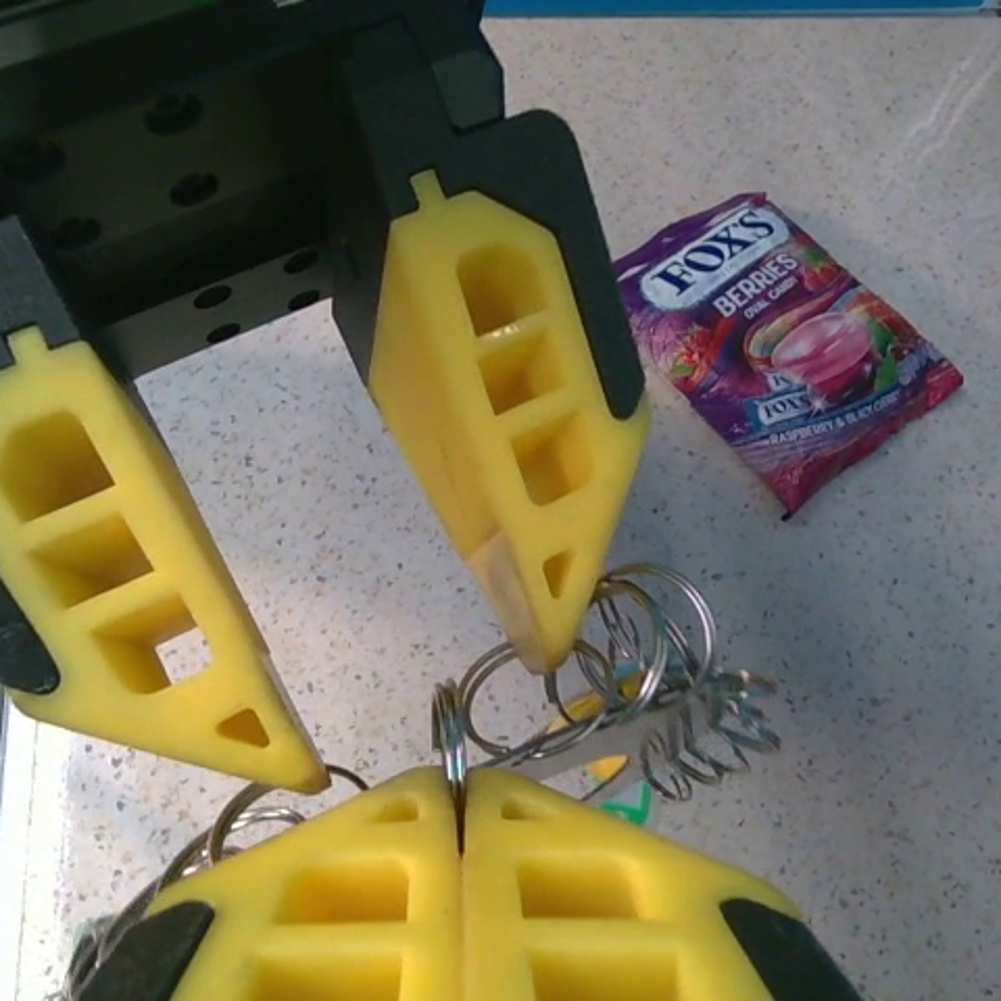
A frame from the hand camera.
length the sweet packet please
Answer in cm.
16.1
Report the depth value at the sweet packet. Answer in cm.
39.7
